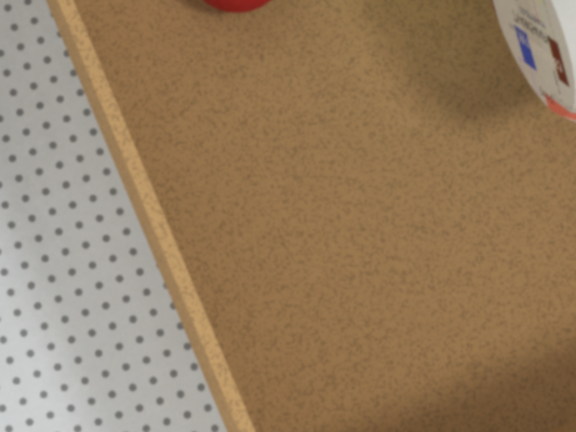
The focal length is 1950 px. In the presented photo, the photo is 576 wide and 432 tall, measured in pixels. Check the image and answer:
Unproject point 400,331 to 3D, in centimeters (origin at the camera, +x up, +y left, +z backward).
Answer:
(-4.4, -4.3, -74.5)

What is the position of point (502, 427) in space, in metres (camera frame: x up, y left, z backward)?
(-0.080, -0.081, -0.742)

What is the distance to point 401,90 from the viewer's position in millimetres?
758

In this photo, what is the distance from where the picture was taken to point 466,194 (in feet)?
2.473

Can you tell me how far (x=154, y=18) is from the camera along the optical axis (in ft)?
2.484

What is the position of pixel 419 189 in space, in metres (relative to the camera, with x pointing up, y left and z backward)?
(0.010, -0.051, -0.753)

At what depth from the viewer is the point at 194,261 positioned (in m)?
0.745

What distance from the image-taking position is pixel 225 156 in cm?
75.1

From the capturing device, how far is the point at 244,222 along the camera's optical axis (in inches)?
29.44

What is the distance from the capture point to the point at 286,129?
75.4cm

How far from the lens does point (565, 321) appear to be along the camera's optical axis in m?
0.749

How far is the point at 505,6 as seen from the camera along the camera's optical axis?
0.697m
